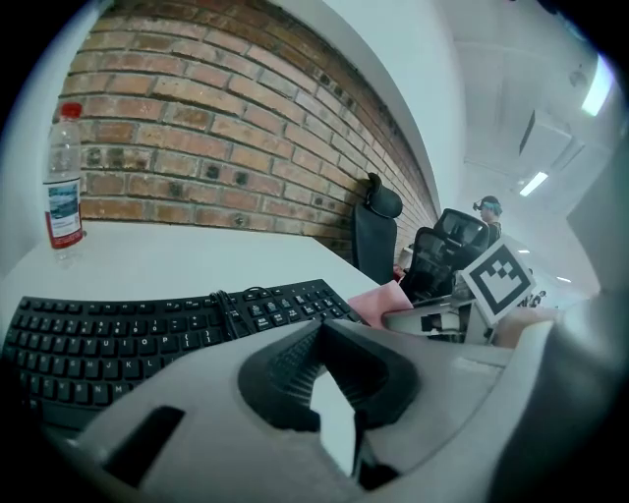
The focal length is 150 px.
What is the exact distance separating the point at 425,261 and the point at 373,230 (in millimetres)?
598

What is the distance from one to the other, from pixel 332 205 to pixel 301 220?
0.16 m

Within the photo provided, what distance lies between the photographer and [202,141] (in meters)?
0.25

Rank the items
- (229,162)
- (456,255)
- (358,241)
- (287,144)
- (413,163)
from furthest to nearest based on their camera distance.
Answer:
(413,163), (456,255), (358,241), (287,144), (229,162)

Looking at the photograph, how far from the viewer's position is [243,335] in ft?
0.39

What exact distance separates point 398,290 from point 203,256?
0.34m

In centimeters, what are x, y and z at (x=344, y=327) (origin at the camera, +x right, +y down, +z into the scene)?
(1.7, 5.2, 9.1)

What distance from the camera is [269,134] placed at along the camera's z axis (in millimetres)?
342

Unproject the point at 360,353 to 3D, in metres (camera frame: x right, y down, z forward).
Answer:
(0.022, 0.054, 0.066)

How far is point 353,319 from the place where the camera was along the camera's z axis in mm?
193

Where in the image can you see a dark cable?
(223, 301)

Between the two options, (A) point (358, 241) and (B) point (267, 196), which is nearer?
(B) point (267, 196)

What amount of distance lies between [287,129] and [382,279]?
741 millimetres

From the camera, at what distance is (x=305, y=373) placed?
76 mm

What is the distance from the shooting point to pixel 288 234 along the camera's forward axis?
0.54 metres

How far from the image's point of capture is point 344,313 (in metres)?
0.20

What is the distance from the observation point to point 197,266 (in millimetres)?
208

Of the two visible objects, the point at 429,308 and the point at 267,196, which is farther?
the point at 267,196
